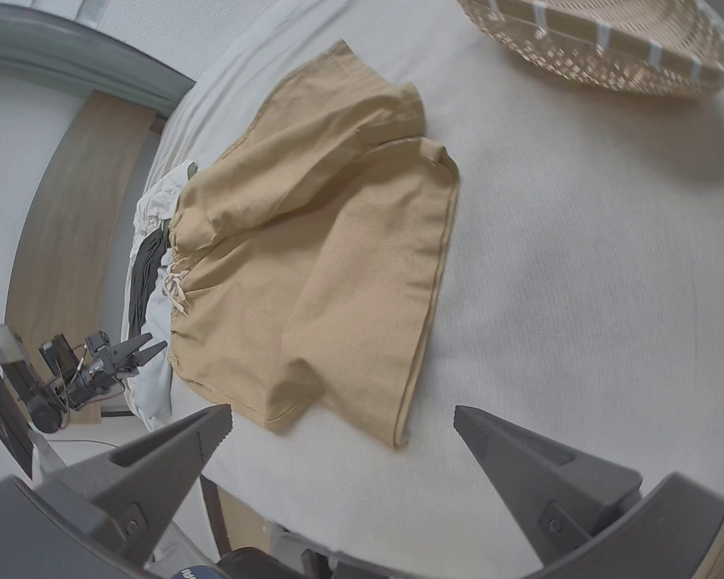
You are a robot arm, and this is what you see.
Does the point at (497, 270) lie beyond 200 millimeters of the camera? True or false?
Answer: false
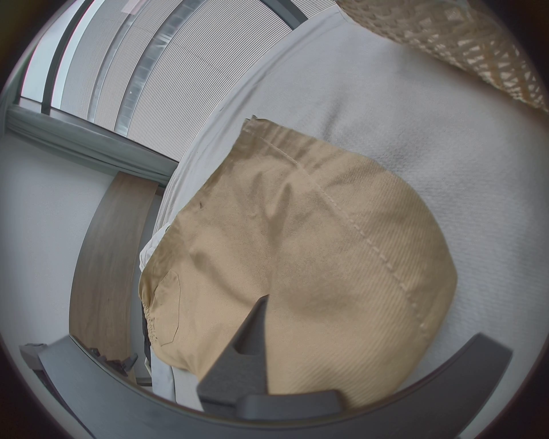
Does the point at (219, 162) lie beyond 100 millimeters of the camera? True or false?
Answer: true
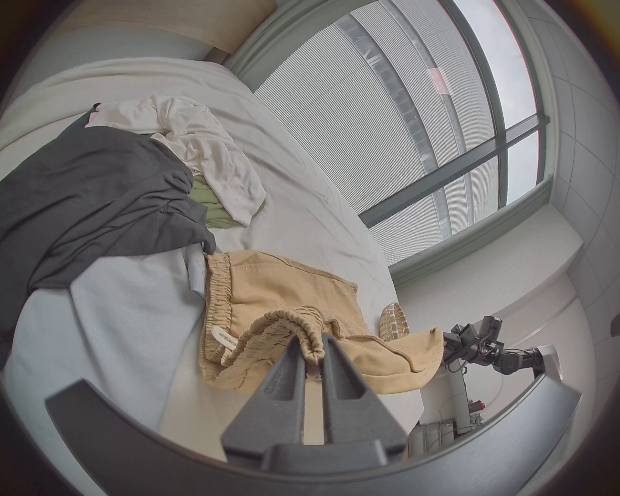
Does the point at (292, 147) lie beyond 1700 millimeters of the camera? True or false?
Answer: false
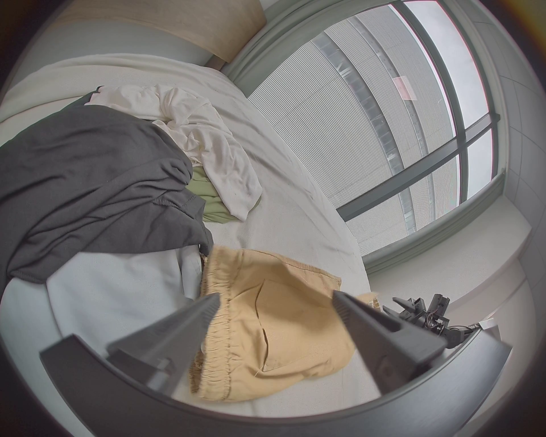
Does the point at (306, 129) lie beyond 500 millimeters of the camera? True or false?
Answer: true
